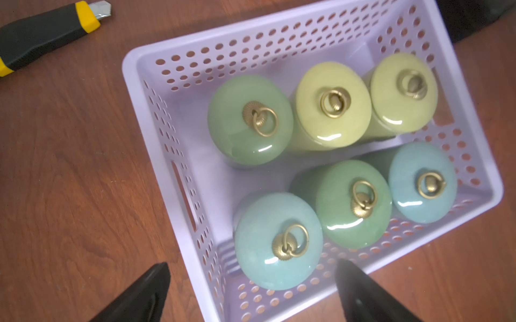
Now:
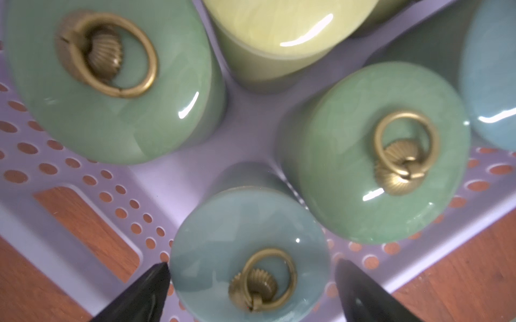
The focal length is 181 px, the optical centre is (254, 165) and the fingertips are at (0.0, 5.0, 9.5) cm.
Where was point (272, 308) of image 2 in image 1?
[295, 256]
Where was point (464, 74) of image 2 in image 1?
[390, 178]
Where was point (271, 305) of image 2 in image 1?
[295, 255]
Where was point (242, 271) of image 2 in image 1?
[283, 232]
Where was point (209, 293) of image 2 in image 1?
[262, 241]
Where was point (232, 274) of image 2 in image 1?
[276, 233]
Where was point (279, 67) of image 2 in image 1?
[313, 146]
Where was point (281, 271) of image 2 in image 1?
[301, 238]
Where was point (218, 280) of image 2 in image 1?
[267, 237]
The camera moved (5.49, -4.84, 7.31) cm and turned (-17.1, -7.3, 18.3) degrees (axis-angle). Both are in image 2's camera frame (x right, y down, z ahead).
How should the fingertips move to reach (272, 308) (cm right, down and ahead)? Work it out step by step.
In image 1: (295, 256)
Lens distortion: small
Without the rotation = (295, 256) rotated by (17.1, 7.3, -18.3) degrees = (333, 179)
Parallax in y = 179 - 308 = -129 px
Pixels from centre = 179 - 165 = 14 px
Depth = (focal length · move down - pixels from centre · move ahead) / parallax = (181 · (-4.84) - 14 · 7.31) / (-129) = (-876.04 - 102.34) / (-129) = -978.38 / (-129) = 7.6 cm
Right of the camera ≈ 0.8 cm
Down from the camera ≈ 5.6 cm
From the fingertips = (right, down, depth) - fingertips = (0.8, 5.6, 7.6) - (0.0, 5.0, 9.5) = (0.8, 0.6, -1.9) cm
Between the fingers? yes
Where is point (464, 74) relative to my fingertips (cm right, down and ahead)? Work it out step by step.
In image 1: (390, 178)
Lens distortion: small
Without the rotation = (390, 178) rotated by (17.1, 7.3, -18.3) degrees = (428, 66)
Parallax in x = 428 - 464 = -36 px
Pixels from centre = 428 - 254 = 174 px
Depth = (focal length · move right - pixels from centre · move ahead) / parallax = (181 · 5.49 - 174 · 7.31) / (-36) = (993.69 - 1271.94) / (-36) = -278.25 / (-36) = 7.7 cm
Right of the camera ≈ 8.9 cm
Down from the camera ≈ -3.6 cm
From the fingertips = (right, down, depth) - fingertips = (8.9, -3.6, 7.7) - (0.0, 5.0, 9.5) = (8.9, -8.6, -1.8) cm
Between the fingers? no
